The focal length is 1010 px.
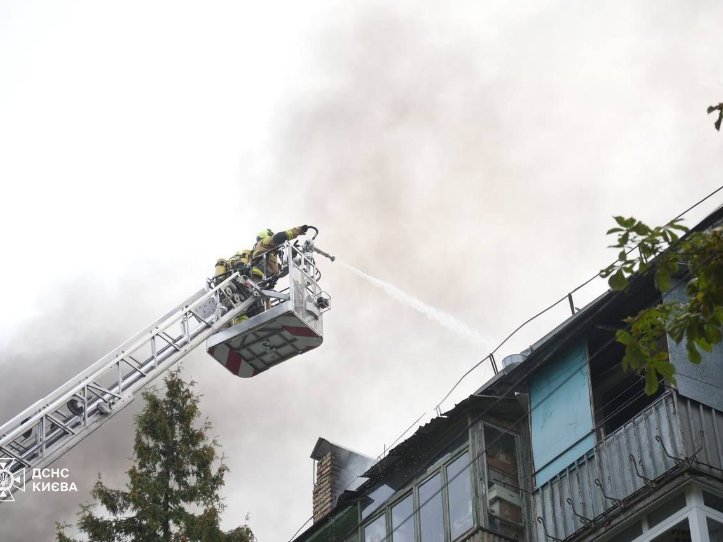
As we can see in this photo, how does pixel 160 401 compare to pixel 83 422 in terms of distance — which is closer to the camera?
pixel 83 422

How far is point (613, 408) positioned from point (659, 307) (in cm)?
694

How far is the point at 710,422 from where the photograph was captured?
12.6m

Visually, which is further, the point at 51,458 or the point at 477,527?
the point at 51,458

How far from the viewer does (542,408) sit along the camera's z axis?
15578 millimetres

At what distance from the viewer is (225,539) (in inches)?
813

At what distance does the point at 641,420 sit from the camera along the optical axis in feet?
42.7

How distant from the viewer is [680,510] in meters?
12.0

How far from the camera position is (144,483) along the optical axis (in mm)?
21112

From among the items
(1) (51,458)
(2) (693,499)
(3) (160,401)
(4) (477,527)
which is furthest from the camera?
(3) (160,401)

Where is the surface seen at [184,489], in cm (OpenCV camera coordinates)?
(-380, 468, 2153)

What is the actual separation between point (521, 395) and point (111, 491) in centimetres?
968

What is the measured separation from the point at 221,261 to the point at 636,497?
1144 cm

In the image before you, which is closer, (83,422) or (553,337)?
(553,337)

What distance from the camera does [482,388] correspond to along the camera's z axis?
54.0 feet

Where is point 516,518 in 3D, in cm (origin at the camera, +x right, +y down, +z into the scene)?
(232, 370, 1509)

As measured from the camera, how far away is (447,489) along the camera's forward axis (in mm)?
15997

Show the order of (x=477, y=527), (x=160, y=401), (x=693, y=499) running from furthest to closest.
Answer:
1. (x=160, y=401)
2. (x=477, y=527)
3. (x=693, y=499)

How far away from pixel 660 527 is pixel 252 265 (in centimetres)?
1142

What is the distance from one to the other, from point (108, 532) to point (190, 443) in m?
2.70

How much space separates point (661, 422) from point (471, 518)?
3.70m

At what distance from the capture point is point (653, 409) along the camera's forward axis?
1283 cm

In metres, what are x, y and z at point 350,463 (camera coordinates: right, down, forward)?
(-0.24, 4.35, 22.75)
